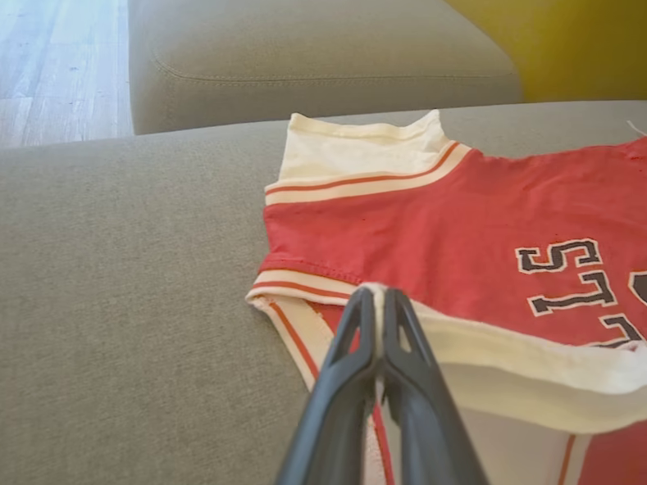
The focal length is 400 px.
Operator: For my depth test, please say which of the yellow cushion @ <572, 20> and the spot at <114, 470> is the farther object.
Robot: the yellow cushion @ <572, 20>
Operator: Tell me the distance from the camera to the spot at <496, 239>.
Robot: Somewhere near 0.251 m.
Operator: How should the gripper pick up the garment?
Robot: Pinch a fold of the fabric gently and lift it slowly so it doesn't snag or stretch.
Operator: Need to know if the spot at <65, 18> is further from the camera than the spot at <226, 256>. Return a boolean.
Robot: True
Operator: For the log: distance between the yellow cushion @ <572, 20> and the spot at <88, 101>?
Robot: I get 1.065 m.
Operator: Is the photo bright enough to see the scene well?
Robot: Yes, it's brightly lit and the scene is easy to see.
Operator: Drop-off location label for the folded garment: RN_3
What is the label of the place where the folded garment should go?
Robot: RN_3
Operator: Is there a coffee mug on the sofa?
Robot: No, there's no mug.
